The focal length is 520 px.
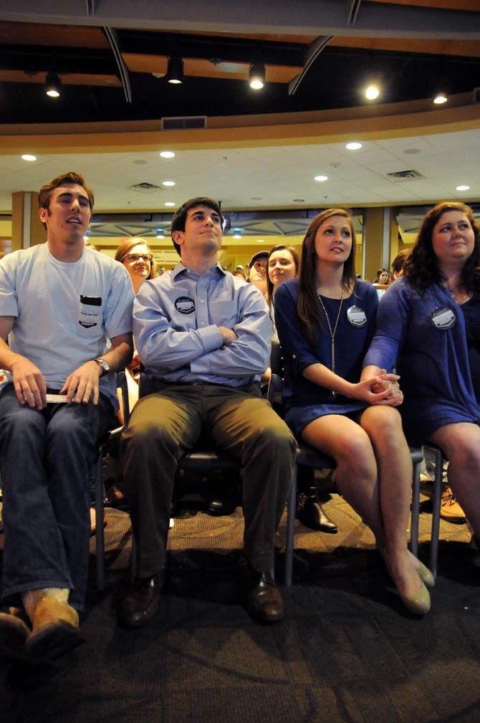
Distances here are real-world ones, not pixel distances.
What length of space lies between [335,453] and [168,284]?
97cm

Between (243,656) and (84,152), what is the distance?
271 inches

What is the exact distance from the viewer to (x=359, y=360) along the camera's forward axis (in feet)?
7.10

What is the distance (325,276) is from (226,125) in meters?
4.97

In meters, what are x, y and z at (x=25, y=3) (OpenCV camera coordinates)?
(-1.66, -2.76, 4.01)

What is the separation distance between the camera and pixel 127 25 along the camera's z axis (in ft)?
14.0

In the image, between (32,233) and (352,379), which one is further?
(32,233)

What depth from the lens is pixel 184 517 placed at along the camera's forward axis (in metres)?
2.59

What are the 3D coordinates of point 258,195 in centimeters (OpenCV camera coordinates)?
(35, -302, 945)

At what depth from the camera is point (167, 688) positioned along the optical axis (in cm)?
135

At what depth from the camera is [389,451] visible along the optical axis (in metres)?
1.80

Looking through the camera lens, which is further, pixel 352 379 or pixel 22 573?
pixel 352 379

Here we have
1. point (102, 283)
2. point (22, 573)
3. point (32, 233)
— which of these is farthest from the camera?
point (32, 233)

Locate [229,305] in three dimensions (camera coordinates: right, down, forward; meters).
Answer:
(-0.04, -0.23, 2.16)

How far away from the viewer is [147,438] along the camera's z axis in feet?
5.53

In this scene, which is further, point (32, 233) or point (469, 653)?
point (32, 233)

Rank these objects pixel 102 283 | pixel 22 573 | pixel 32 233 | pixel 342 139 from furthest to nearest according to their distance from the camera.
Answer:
pixel 32 233
pixel 342 139
pixel 102 283
pixel 22 573

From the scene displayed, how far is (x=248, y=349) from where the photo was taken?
6.62ft

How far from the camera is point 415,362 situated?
82.8 inches

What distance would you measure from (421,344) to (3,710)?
1799 mm

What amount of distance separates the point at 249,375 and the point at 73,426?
2.50 feet

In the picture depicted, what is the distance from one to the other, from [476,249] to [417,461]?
3.15 feet

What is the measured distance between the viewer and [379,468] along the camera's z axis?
1825 millimetres
